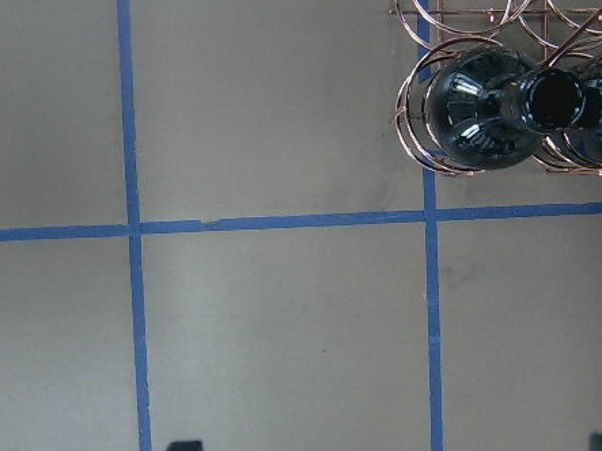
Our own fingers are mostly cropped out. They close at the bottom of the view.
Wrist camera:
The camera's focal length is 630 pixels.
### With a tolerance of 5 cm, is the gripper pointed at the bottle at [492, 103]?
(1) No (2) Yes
1

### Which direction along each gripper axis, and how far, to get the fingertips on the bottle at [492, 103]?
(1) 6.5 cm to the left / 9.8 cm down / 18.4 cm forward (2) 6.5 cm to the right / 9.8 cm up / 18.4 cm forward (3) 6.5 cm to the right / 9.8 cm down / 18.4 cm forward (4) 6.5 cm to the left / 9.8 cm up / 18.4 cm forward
2

